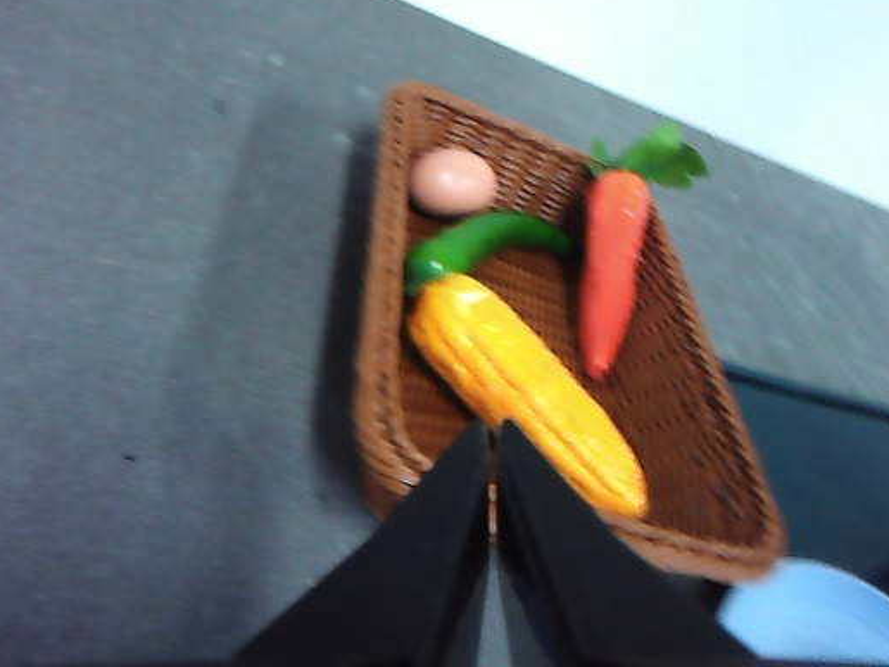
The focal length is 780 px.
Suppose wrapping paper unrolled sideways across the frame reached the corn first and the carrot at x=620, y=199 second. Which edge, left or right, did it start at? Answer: left
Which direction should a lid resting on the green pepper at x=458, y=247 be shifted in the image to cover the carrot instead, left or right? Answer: right
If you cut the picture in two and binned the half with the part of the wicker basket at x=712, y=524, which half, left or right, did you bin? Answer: right
